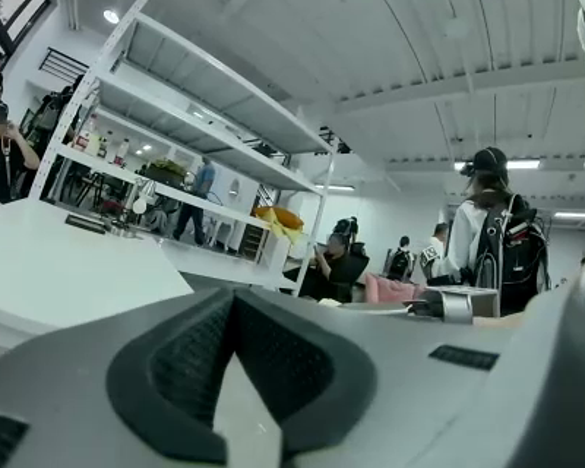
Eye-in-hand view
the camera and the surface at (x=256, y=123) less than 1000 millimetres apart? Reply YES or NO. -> NO
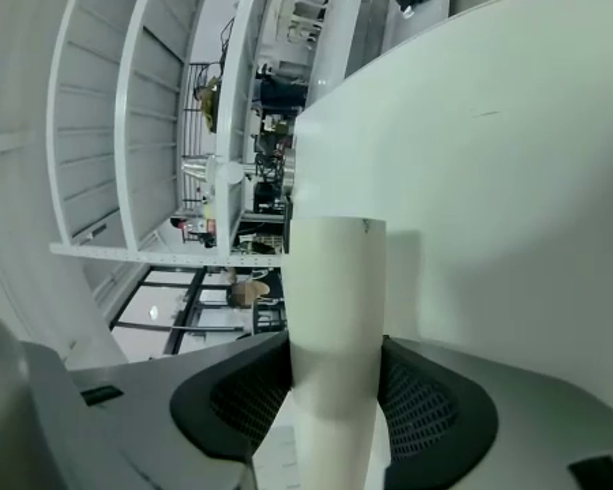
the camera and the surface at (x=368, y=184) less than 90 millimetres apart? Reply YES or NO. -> NO
